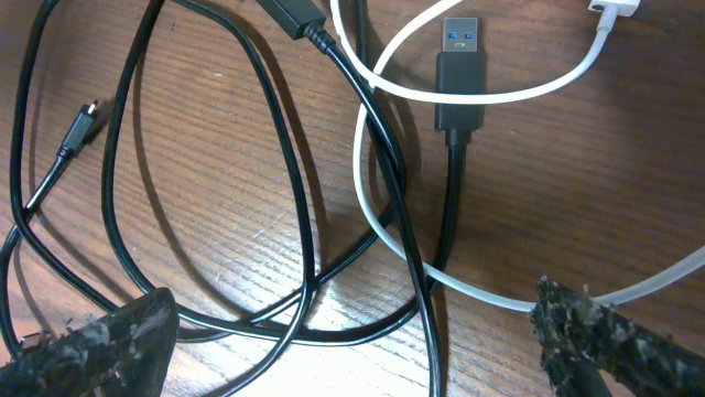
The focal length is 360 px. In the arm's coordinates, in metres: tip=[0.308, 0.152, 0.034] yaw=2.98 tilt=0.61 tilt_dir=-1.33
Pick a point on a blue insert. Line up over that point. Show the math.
Blue insert: at (453, 39)
Spot straight below the gripper: (379, 302)
Offset right in the image ≈ 0.030 m
Offset up in the image ≈ 0.096 m
Image right, in the arm's axes = (cos(yaw), sin(yaw)) = (cos(2.98), sin(2.98)) = (-0.987, 0.161)
Image up, in the arm's axes = (-sin(yaw), cos(yaw)) = (-0.161, -0.987)
Move = offset right × image right + offset up × image up = 0.030 × (-0.987, 0.161) + 0.096 × (-0.161, -0.987) = (-0.045, -0.090) m
Target = tip + move = (0.308, 0.152) + (-0.045, -0.090) = (0.263, 0.062) m
Distance to move = √((-0.045)² + (-0.090)²) = 0.101 m
Already lined up (within 0.02 m)? 0.101 ≥ 0.02, so no
